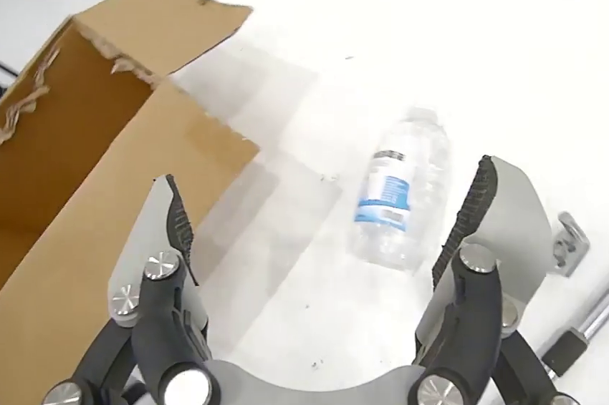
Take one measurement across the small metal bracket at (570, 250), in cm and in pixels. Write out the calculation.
Actual size ≈ 5.0 cm
Edge pixels: (570, 275), (572, 216)
Apparent size = √((572 - 570)² + (275 - 216)²) = 59 px
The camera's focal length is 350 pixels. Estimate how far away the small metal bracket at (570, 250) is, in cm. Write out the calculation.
Distance = focal length × actual size / apparent size = 350 × 5.0 / 59 = 29.7 cm
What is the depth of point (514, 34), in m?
0.385
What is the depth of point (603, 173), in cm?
30.4
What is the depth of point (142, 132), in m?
0.303
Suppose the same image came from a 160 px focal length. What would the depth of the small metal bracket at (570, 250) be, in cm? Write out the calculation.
Distance = focal length × actual size / apparent size = 160 × 5.0 / 59 = 13.6 cm
